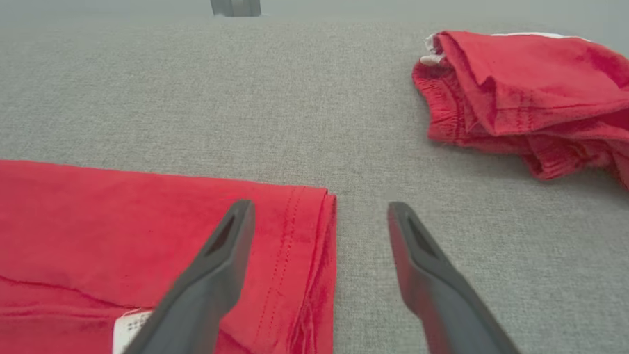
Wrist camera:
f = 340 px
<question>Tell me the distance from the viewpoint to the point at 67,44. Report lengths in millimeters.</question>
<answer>337 millimeters</answer>
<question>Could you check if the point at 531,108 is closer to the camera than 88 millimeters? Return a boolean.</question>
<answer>False</answer>
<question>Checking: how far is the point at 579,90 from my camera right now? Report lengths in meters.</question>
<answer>0.183 meters</answer>
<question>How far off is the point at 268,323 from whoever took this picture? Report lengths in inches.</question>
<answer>5.8 inches</answer>
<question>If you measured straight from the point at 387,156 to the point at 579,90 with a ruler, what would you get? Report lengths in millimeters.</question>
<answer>108 millimeters</answer>
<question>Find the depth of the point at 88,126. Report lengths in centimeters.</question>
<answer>24.6 centimeters</answer>
